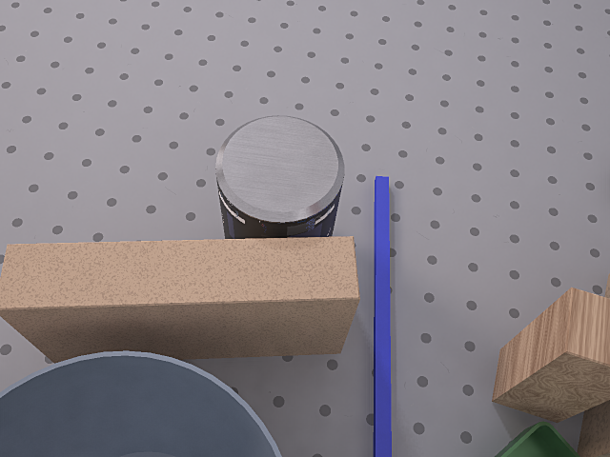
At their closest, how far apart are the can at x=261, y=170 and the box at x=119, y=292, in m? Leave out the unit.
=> 0.006
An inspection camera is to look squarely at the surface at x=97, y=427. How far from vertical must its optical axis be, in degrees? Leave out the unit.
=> 57
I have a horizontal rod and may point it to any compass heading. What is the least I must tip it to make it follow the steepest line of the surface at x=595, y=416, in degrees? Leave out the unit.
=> 90
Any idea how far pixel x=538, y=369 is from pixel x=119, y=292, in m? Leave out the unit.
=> 0.226
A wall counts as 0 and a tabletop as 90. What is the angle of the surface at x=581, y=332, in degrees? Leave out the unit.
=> 90
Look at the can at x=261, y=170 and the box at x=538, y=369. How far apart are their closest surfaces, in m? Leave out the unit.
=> 0.133
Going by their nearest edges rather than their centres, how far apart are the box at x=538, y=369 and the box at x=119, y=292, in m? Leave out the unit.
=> 0.103
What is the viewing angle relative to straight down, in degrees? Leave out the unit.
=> 29
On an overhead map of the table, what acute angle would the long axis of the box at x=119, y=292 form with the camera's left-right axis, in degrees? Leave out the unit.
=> 3
